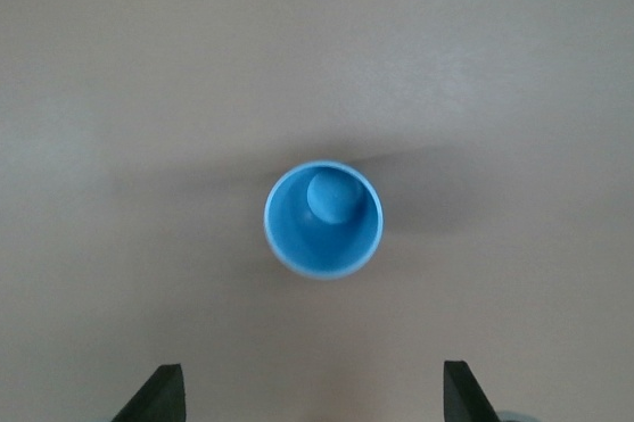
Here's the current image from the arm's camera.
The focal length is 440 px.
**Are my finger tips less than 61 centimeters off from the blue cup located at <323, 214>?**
Yes.

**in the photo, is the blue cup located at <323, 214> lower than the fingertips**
No.

